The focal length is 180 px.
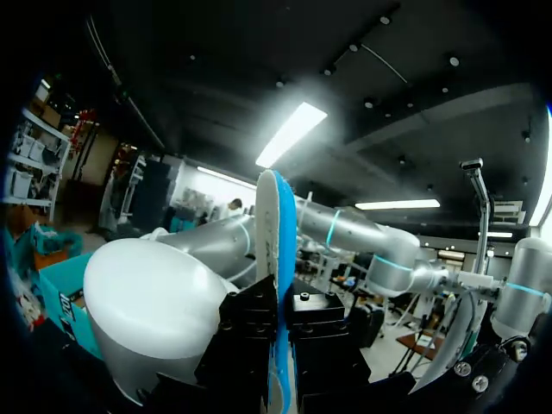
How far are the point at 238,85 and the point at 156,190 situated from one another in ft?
5.786

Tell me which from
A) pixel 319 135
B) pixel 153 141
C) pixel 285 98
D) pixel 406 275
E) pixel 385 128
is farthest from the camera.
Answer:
pixel 153 141

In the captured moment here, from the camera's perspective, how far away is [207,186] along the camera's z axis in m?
4.503

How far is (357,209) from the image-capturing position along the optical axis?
481.3cm

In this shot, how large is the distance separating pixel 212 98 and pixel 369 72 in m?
2.337

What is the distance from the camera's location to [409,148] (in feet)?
7.136

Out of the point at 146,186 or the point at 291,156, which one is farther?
the point at 291,156

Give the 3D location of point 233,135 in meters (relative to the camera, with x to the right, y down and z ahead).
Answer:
(-0.973, -1.563, 3.441)

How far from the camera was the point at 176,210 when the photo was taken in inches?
73.07

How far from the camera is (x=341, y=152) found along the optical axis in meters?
2.679

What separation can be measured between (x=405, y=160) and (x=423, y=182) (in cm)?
84.1

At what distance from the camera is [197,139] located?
3863mm

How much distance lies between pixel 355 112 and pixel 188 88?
2.581 meters

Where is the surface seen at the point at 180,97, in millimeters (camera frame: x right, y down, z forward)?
(-1770, -2034, 2400)

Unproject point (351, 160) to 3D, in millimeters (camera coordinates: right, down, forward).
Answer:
(1259, -909, 2998)

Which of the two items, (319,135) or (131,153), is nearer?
(319,135)

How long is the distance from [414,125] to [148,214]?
300.1cm

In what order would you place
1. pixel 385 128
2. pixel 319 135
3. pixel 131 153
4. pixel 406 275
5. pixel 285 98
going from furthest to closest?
pixel 131 153 > pixel 319 135 > pixel 285 98 > pixel 385 128 > pixel 406 275

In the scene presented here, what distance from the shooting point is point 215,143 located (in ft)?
12.891

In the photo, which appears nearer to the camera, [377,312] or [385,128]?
[377,312]

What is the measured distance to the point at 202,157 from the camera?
14.130ft

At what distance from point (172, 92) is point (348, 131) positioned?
305.1cm

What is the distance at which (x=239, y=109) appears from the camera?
2.601 metres
